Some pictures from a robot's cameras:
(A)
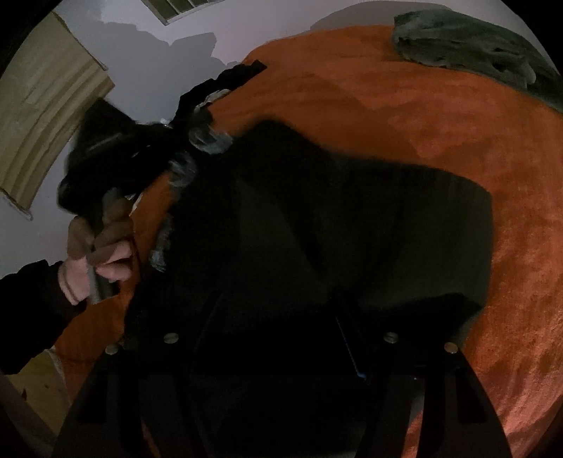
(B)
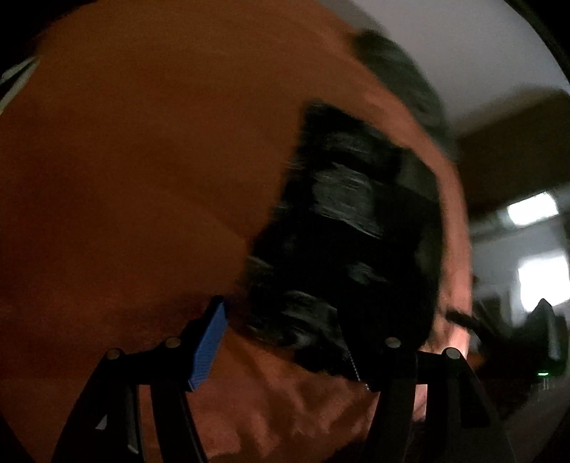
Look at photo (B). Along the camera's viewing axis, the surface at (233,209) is 0.16 metres out.
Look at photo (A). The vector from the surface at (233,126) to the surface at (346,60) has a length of 0.26 metres.
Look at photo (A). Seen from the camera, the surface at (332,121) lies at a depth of 0.22 metres.
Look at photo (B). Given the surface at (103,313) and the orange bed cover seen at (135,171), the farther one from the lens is the orange bed cover seen at (135,171).
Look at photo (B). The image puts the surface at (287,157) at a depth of 0.21 metres.
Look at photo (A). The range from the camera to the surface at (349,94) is 0.23 metres.
